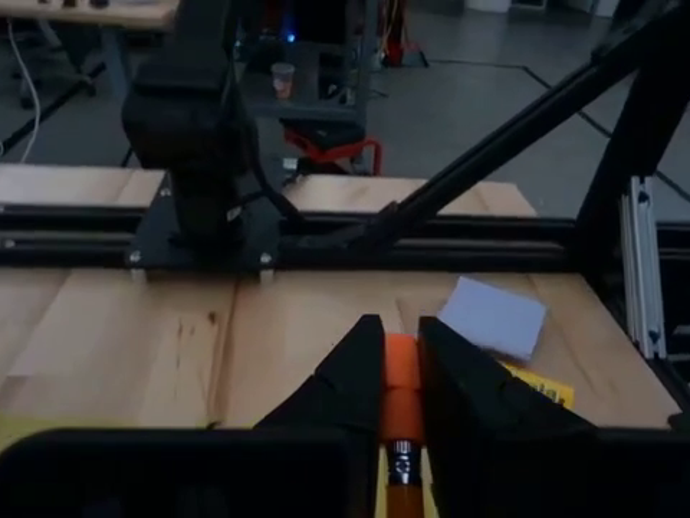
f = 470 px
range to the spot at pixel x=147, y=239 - 16.1 inches
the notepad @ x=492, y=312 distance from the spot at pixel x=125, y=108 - 12.5 inches
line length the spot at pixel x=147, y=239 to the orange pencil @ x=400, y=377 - 14.4 inches
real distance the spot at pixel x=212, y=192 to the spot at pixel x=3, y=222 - 8.5 inches
